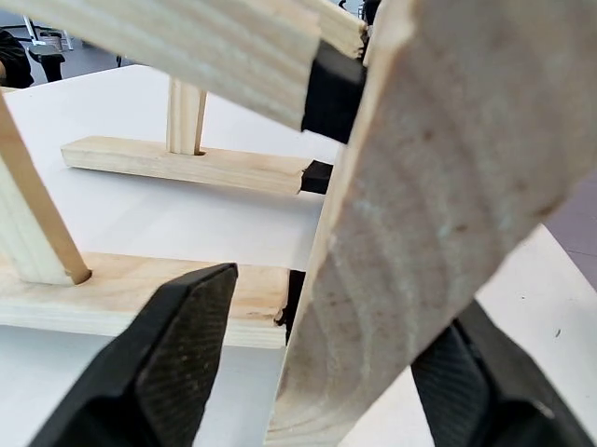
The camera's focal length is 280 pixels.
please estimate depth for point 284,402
around 8.5cm
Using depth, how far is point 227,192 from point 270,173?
around 4.8cm
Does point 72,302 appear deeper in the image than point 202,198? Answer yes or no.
no
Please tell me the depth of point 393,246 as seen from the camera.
around 5.5cm
